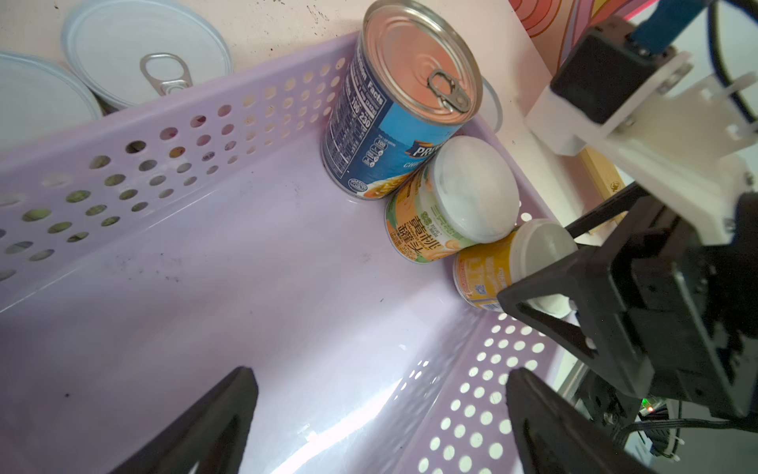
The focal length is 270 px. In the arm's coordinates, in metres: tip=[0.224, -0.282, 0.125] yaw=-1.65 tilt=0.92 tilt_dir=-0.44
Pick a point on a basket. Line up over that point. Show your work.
Basket: at (190, 255)
Going straight down, the gripper lands at: (315, 362)
Error right in the image ≈ -0.088 m
Error up in the image ≈ 0.063 m
Image right, in the arm's axes = (cos(yaw), sin(yaw)) = (cos(-1.65), sin(-1.65)) = (-0.079, -0.997)
Image up, in the arm's axes = (-sin(yaw), cos(yaw)) = (0.997, -0.079)
Move = error right · image right + error up · image up = -0.088 · (-0.079, -0.997) + 0.063 · (0.997, -0.079) = (0.070, 0.083) m
Target = tip + move = (0.224, -0.282) + (0.070, 0.083) = (0.294, -0.199) m
Length of the move = √(0.070² + 0.083²) = 0.109 m
Lined up before the move (within 0.02 m)? 0.109 ≥ 0.02, so no
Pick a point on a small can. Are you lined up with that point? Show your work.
Small can: at (411, 86)
Going straight down, the gripper lands at: (315, 362)
Error right in the image ≈ 0.020 m
Error up in the image ≈ 0.142 m
Image right, in the arm's axes = (cos(yaw), sin(yaw)) = (cos(-1.65), sin(-1.65)) = (-0.079, -0.997)
Image up, in the arm's axes = (-sin(yaw), cos(yaw)) = (0.997, -0.079)
Move = error right · image right + error up · image up = 0.020 · (-0.079, -0.997) + 0.142 · (0.997, -0.079) = (0.140, -0.031) m
Target = tip + move = (0.224, -0.282) + (0.140, -0.031) = (0.364, -0.313) m
Length of the move = √(0.140² + (-0.031)²) = 0.143 m
Lined up (within 0.02 m)? 0.143 ≥ 0.02, so no
